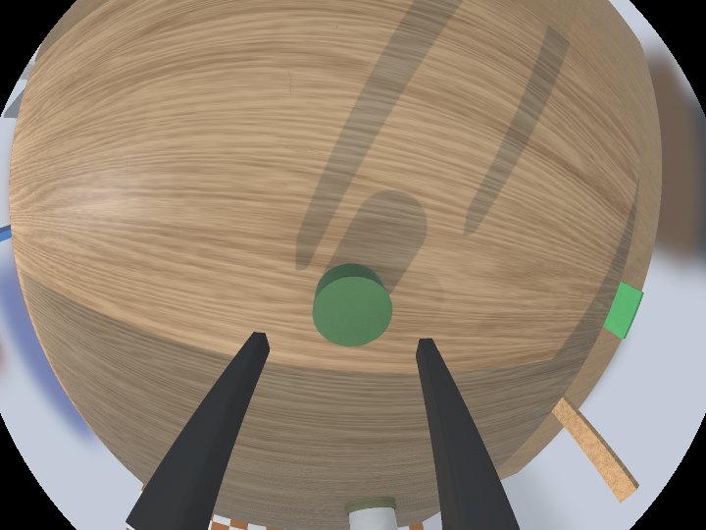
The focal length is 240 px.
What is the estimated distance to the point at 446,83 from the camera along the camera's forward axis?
0.10 metres

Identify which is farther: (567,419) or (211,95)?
(567,419)

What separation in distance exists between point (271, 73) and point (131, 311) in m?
0.20

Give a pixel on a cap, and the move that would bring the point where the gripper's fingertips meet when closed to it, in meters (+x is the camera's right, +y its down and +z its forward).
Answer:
(351, 305), offset (0.006, -0.022, -0.001)

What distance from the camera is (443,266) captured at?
0.449 feet

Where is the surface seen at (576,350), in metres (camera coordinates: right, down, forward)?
(0.277, 0.107, 0.189)

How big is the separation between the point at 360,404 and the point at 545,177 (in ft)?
0.73

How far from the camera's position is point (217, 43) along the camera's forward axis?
0.08 m

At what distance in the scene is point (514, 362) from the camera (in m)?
0.17

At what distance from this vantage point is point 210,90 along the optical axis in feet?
0.31

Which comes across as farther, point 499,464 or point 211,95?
point 499,464

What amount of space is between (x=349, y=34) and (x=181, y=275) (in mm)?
178

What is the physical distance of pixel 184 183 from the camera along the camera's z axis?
0.357ft

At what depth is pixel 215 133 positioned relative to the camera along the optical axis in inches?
4.04

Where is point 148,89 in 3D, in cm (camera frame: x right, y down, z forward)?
(-13.5, -11.6, 8.4)

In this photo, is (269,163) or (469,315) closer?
(269,163)

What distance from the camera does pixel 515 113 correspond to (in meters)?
0.11

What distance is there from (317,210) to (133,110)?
0.15 metres
